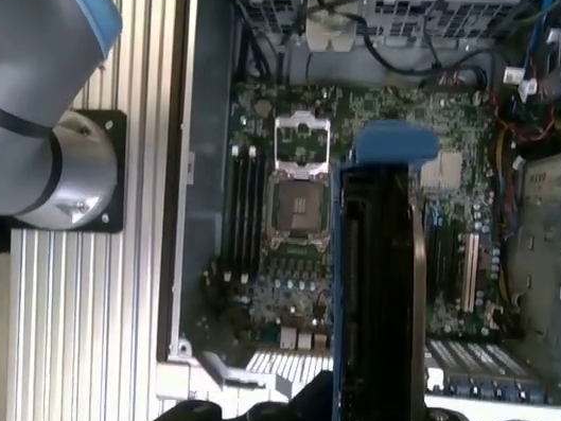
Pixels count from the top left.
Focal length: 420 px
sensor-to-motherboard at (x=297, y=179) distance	49 cm
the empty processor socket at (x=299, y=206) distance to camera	49 cm
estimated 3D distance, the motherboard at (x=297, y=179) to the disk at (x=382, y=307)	38 cm
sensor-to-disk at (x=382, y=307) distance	11 cm
